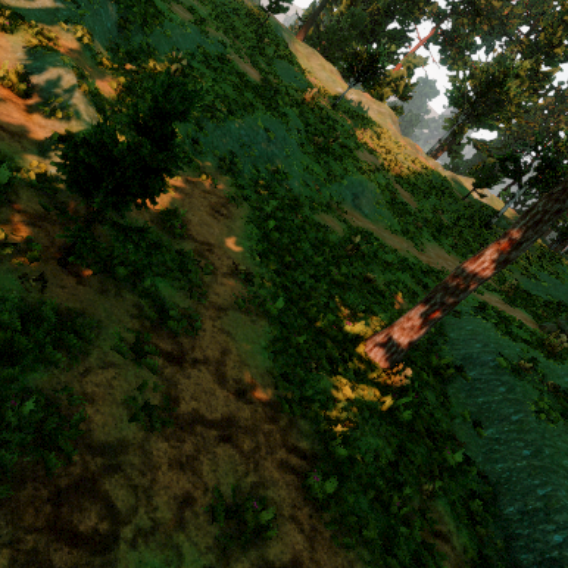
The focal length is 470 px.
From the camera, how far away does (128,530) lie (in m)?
5.59

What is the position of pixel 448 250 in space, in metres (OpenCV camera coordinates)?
(7.96, -1.81, 24.29)

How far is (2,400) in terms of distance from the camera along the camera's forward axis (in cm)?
529

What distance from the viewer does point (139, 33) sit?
15.2 metres

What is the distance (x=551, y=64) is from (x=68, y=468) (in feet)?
240

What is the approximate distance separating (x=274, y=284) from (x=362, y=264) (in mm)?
5031

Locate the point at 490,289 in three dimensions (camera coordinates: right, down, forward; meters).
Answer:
(9.04, 0.04, 22.27)

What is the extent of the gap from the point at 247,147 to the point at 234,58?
6749 millimetres

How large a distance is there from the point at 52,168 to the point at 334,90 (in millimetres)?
32833

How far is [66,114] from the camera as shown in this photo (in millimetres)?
9525

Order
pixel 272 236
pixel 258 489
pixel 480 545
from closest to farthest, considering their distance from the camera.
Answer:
1. pixel 258 489
2. pixel 480 545
3. pixel 272 236

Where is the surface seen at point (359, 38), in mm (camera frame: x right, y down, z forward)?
(9187, -30354, 56205)

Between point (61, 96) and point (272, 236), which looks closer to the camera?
point (61, 96)

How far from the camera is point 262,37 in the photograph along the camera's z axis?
91.6ft

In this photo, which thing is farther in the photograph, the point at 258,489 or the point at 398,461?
the point at 398,461

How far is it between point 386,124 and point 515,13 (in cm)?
4447

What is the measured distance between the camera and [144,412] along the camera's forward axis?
6.70 meters

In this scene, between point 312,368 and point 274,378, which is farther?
point 312,368

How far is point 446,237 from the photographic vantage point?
2554cm

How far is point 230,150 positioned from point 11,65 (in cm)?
735

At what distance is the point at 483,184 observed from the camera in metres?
33.3

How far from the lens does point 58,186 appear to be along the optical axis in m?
8.49

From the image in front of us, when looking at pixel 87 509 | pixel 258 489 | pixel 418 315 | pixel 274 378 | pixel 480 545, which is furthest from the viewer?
pixel 418 315
